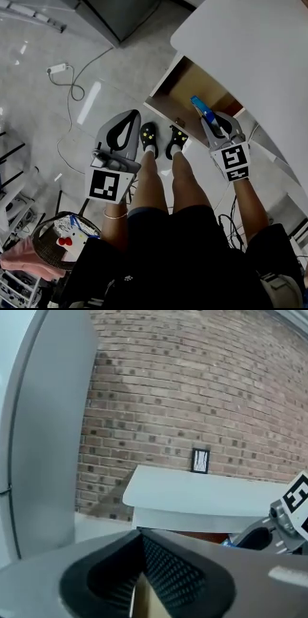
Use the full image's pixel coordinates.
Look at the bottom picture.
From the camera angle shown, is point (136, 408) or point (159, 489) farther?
point (136, 408)

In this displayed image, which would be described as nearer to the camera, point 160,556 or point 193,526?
point 160,556

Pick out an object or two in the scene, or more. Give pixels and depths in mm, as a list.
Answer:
- grey fridge (11, 410): 243 mm

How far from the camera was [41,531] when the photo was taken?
1.481ft

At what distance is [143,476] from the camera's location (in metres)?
0.558

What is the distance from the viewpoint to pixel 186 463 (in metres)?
0.895

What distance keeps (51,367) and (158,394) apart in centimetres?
61.3

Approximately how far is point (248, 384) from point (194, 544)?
3.948ft

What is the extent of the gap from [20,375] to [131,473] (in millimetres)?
724

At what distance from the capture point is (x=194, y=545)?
81 millimetres

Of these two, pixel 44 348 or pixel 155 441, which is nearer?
pixel 44 348

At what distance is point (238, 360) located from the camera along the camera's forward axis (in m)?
0.846

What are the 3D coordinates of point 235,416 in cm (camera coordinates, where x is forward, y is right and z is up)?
(89.0, 56.0, 31.8)

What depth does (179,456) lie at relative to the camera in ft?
2.909

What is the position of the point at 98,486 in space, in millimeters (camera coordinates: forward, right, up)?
(862, -350, -148)

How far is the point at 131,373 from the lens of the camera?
31.54 inches

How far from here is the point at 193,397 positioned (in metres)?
0.852

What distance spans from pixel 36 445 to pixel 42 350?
0.316 metres
